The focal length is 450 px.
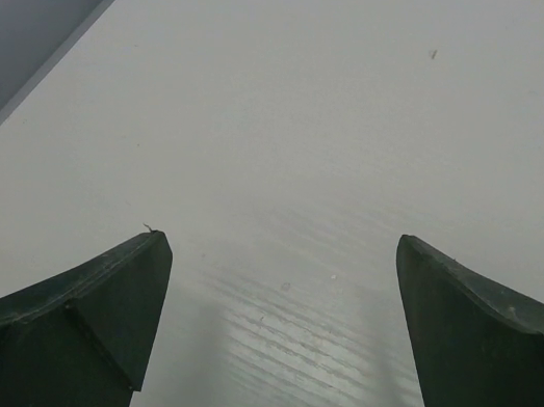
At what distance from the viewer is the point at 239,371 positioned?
18.3cm

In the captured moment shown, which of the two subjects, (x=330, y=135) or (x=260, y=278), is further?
(x=330, y=135)

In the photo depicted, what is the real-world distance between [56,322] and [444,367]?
8.0 centimetres

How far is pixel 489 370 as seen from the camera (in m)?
0.074

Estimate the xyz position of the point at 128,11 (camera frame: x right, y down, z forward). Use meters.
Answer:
(-0.087, -0.117, 0.275)

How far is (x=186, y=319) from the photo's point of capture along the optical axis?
19.3 cm

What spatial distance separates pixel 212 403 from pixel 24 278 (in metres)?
0.102

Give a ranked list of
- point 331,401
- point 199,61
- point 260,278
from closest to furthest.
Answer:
point 331,401 < point 260,278 < point 199,61

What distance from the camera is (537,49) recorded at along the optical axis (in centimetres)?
24.0

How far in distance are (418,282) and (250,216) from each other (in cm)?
10.6

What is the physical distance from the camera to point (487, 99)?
229 millimetres

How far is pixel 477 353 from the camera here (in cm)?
7.9

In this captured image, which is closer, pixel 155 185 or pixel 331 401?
pixel 331 401

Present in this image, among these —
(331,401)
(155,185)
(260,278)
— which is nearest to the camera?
(331,401)

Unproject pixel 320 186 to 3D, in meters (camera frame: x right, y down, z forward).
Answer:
(0.024, -0.008, 0.215)

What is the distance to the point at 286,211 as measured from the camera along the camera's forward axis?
0.692 ft

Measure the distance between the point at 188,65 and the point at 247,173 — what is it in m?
0.079

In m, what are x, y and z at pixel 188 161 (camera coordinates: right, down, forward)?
(-0.041, -0.021, 0.227)

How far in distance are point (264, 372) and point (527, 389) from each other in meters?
0.133

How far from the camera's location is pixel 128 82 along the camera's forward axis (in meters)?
0.252

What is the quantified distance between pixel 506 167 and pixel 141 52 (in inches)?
8.10

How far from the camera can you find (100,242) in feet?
0.695

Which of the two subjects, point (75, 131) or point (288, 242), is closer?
point (288, 242)
